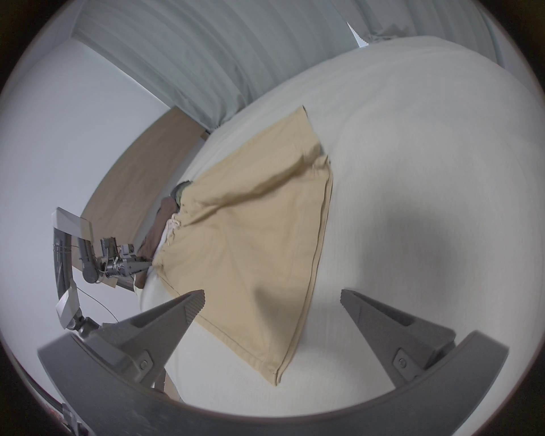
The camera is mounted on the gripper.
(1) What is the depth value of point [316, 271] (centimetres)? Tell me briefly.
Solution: The camera depth at point [316, 271] is 12.4 cm.
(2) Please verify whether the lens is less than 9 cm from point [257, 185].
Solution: Nope
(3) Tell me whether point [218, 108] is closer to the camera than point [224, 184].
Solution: Nope
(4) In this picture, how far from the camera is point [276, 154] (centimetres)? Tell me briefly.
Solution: The range from the camera to point [276, 154] is 18.8 cm.
